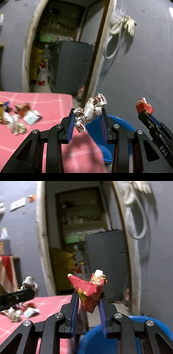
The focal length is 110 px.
Distance, the folded red wrapper @ column 89, row 291 to the blue bucket @ column 100, row 347? (Unit: centimetres) Round it.
35
What's the distance to the ribbon @ column 30, row 285 from the camera position? (Unit: centimetres) Round it.
16
What's the depth of the blue bucket @ column 100, row 347 in this frame? (Unit: centimetres) Round it.
31
What is the true 3D distance from the ribbon @ column 30, row 285 to the surface at column 33, row 242? (Unit: centimetres) Round it.
73
whats closer to the camera the surface at column 83, row 324 or the folded red wrapper @ column 89, row 291
folded red wrapper @ column 89, row 291
From this vantage point, how far off is the surface at column 27, row 223? (Unit: centimetres) Round it.
74
Is it more than 130 centimetres from the camera to the surface at column 33, row 242?
no
Depth of the surface at column 121, row 255 from the viewer? (Unit: centimetres) Round it.
116
